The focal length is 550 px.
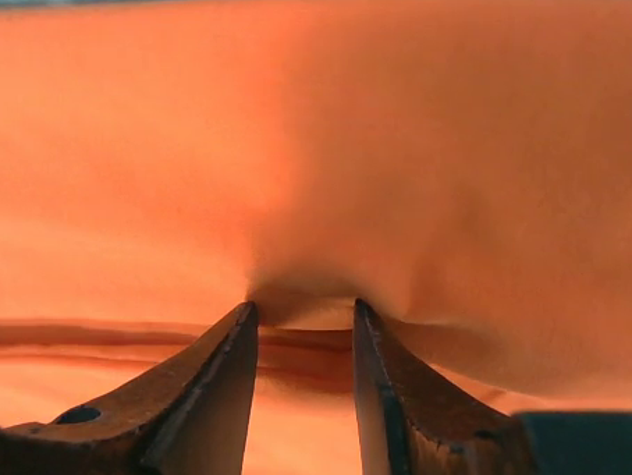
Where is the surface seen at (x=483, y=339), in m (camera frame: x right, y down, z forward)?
(0.043, 0.026, 0.139)

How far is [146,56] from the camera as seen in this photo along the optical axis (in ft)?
0.355

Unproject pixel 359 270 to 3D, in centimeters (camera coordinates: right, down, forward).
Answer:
(1.1, 0.8, 13.3)

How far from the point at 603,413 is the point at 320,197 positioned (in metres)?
0.093

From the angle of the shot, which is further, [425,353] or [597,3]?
[425,353]

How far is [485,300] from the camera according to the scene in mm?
132

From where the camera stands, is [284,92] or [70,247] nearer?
[284,92]

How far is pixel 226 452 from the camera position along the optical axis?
0.352 ft

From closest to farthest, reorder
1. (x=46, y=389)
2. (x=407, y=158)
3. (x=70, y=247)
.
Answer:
(x=407, y=158), (x=70, y=247), (x=46, y=389)

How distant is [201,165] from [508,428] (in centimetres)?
9.7

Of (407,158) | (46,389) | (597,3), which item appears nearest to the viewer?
(597,3)

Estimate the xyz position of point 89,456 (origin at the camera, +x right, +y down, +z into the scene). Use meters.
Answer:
(-0.020, 0.019, 0.048)

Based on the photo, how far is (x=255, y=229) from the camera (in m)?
0.129

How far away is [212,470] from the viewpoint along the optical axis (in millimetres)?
96

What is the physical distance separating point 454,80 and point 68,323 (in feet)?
0.416

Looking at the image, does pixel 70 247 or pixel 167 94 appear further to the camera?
pixel 70 247

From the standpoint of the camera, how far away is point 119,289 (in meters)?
0.149

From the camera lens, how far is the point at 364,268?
132mm

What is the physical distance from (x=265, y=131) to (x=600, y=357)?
0.103 meters

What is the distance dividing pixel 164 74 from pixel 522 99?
7.0cm

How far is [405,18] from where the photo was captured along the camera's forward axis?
0.321 ft

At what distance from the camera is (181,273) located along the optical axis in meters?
0.141
